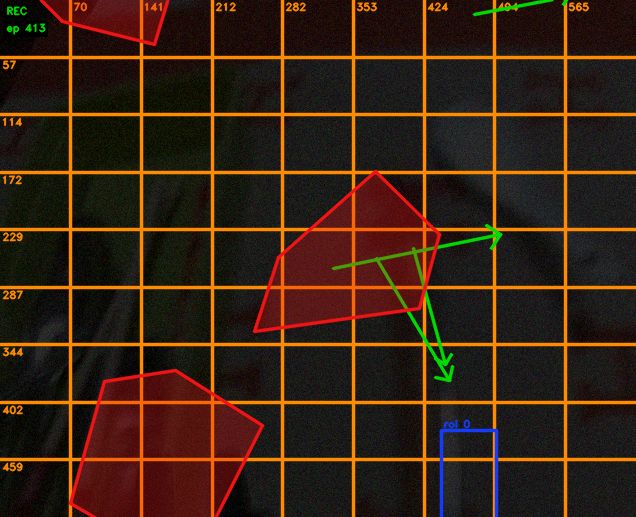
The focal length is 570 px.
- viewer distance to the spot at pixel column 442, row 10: 0.345 m.
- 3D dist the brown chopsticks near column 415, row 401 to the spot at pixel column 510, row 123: 0.156 m.
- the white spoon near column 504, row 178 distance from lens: 0.259 m.
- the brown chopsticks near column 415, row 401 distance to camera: 0.213 m.
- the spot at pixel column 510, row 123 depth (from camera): 0.283 m.
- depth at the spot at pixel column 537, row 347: 0.218 m.
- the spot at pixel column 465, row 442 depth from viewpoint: 0.203 m.
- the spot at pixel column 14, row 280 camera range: 0.252 m.
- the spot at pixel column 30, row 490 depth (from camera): 0.204 m.
